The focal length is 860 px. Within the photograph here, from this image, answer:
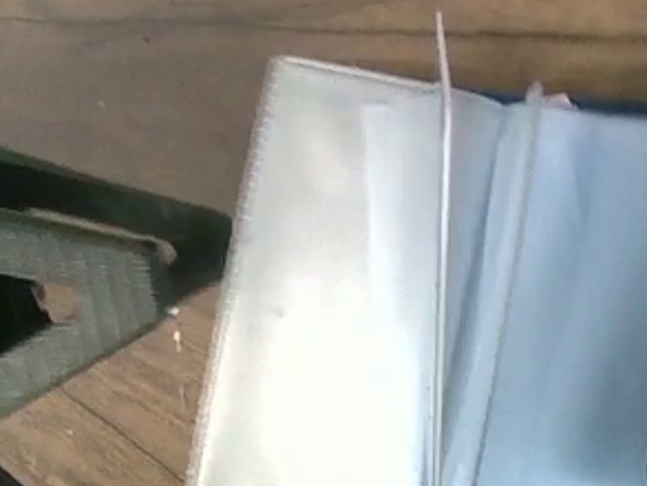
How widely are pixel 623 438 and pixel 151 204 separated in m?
0.117

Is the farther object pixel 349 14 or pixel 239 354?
pixel 349 14

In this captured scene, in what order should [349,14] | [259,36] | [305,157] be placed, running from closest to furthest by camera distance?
[305,157], [349,14], [259,36]

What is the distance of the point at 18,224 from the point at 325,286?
5.6 centimetres

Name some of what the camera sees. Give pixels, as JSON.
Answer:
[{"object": "thin credit card", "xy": [440, 208]}]

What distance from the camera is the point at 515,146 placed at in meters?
0.144

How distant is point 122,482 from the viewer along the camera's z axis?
0.971ft

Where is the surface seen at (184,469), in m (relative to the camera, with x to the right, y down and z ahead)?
(-0.042, 0.069, 0.268)

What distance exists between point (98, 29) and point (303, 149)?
0.658 ft

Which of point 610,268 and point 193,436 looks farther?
point 193,436

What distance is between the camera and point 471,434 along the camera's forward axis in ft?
0.467

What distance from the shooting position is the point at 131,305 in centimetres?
16.4

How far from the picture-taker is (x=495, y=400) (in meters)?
0.143

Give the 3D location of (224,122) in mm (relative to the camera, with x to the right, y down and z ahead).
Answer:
(-29, -36, 266)

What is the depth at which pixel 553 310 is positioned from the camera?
0.141 meters

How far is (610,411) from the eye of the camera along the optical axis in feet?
0.448

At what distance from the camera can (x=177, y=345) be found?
27.6cm
